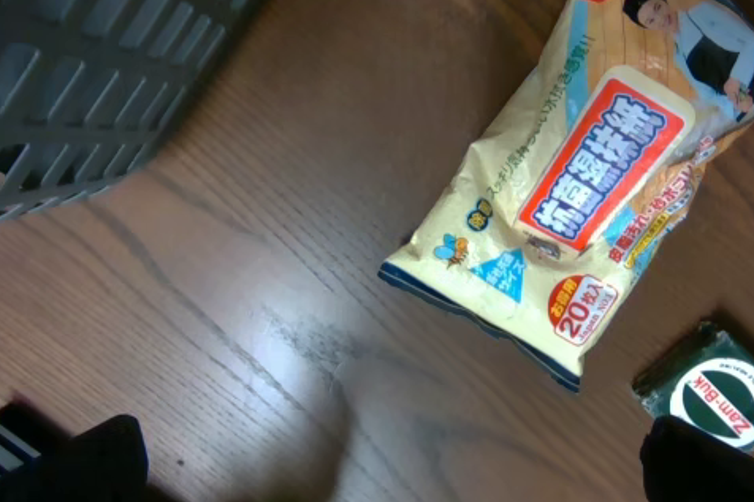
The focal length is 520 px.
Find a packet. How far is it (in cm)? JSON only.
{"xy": [658, 76], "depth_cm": 24.1}
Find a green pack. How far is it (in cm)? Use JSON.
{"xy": [707, 385], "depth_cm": 29.3}
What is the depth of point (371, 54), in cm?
29.9
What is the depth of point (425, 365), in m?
0.329
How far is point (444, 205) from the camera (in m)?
0.283
